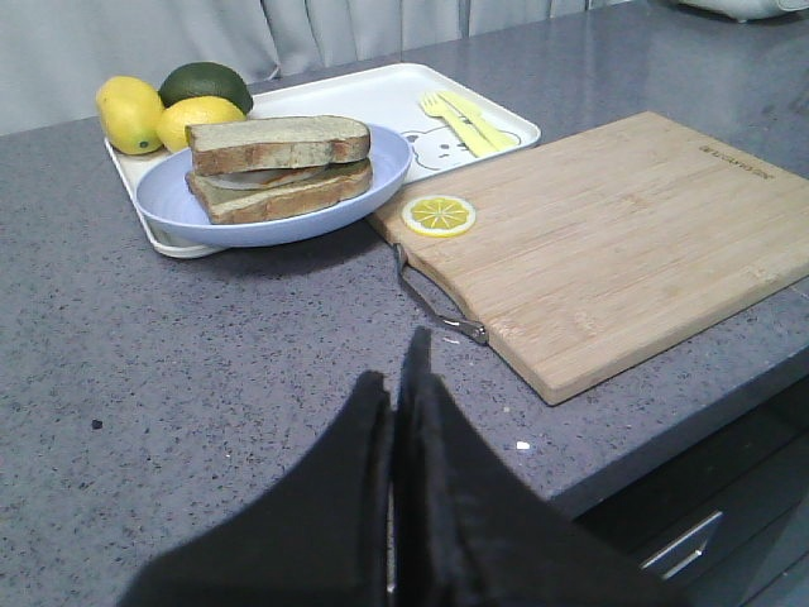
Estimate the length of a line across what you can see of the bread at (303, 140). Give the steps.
Physical size ≈ 13.3 cm
Endpoints: (192, 150), (369, 135)
Size in the image = √((369 - 192)² + (150 - 135)²) = 178 px
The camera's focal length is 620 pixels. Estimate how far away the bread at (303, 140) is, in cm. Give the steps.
Distance from the camera = focal length · physical size / size in the image = 620 · 13.3 / 178 = 46.3 cm
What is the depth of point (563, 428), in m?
0.357
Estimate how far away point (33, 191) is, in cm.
57.1
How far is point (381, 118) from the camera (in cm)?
68.4
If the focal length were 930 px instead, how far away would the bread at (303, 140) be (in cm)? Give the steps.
Distance from the camera = focal length · physical size / size in the image = 930 · 13.3 / 178 = 69.5 cm
